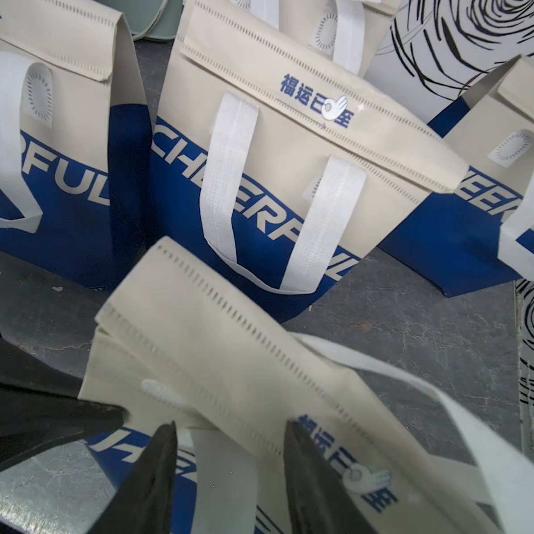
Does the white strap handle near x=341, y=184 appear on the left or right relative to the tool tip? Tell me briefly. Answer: The white strap handle near x=341, y=184? right.
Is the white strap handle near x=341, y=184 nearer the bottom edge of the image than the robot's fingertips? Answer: No.
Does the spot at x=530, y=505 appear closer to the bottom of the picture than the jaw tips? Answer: Yes.
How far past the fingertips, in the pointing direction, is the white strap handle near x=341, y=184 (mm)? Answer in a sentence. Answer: It's 126 millimetres.
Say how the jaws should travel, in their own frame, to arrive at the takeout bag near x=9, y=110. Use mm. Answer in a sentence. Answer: Move the gripper 126 millimetres left, 86 millimetres up and 122 millimetres forward.
